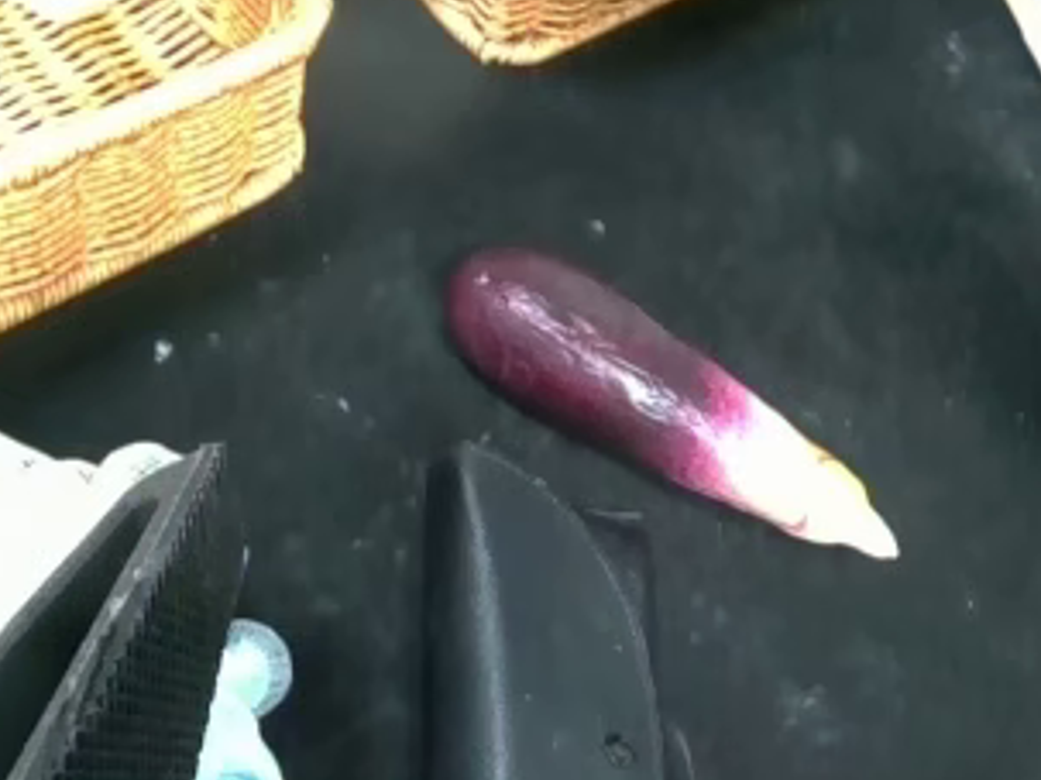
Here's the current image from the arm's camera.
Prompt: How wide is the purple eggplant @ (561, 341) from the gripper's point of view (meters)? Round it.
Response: About 0.04 m

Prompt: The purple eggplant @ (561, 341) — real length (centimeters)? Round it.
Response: About 15 cm

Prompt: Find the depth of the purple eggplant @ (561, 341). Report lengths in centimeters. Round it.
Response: About 35 cm

